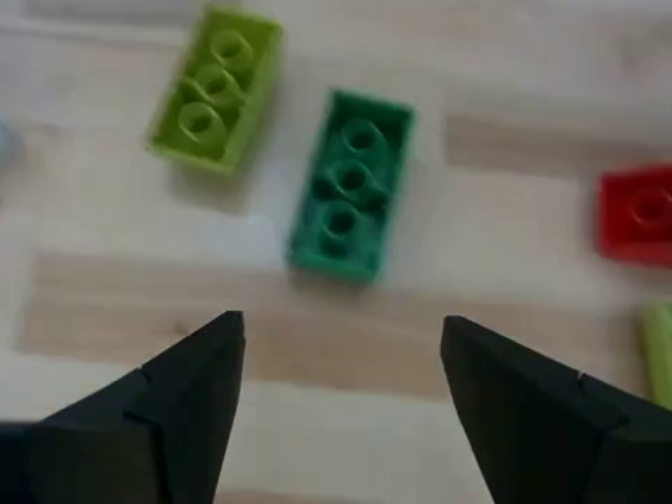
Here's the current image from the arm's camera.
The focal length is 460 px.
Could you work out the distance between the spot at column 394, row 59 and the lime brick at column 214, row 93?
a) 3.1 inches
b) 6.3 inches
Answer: a) 3.1 inches
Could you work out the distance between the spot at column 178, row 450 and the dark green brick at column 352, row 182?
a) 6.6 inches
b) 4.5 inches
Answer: b) 4.5 inches
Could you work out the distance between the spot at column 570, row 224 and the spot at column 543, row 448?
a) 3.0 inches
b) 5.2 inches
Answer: b) 5.2 inches
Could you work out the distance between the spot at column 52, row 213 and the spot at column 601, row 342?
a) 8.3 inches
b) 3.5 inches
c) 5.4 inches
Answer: a) 8.3 inches
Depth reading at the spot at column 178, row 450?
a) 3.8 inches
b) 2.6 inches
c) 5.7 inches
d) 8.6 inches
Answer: b) 2.6 inches
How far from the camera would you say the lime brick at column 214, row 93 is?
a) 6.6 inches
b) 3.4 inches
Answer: a) 6.6 inches
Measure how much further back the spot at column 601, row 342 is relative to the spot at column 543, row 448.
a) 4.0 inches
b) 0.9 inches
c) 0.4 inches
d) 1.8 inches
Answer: a) 4.0 inches
